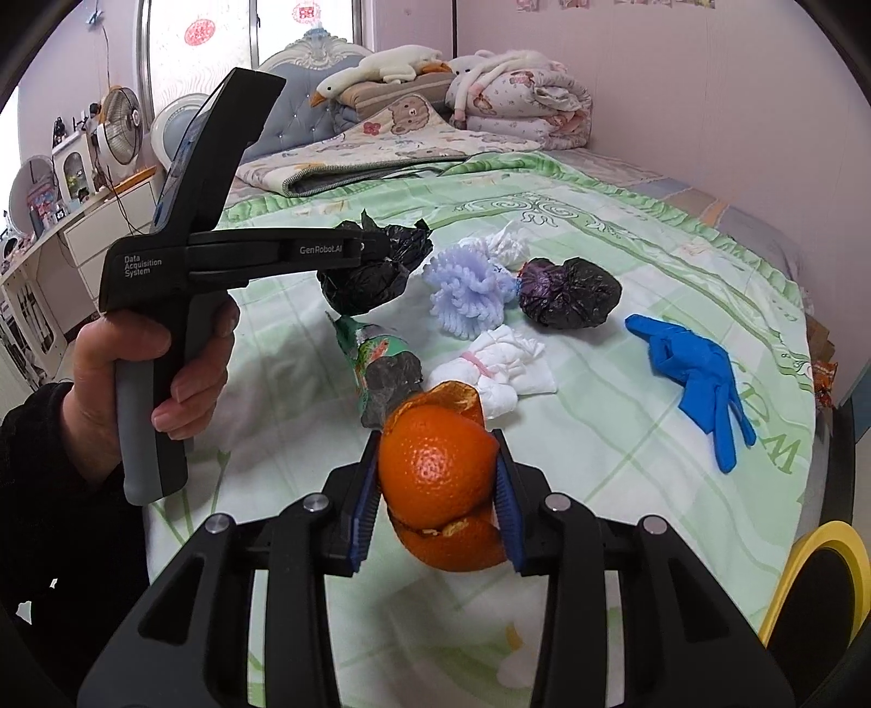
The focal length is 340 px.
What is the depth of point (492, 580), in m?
0.13
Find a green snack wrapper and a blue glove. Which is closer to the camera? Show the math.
Green snack wrapper: at (376, 360), depth: about 17.2 cm
Blue glove: at (692, 376), depth: about 20.2 cm
Compare the depths: 17.2 < 20.2
Closer to the camera: green snack wrapper
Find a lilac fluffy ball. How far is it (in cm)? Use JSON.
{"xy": [468, 297], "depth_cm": 24.8}
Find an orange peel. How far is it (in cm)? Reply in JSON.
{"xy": [439, 480], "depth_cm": 9.1}
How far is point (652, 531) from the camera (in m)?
0.06
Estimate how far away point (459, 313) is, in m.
0.25
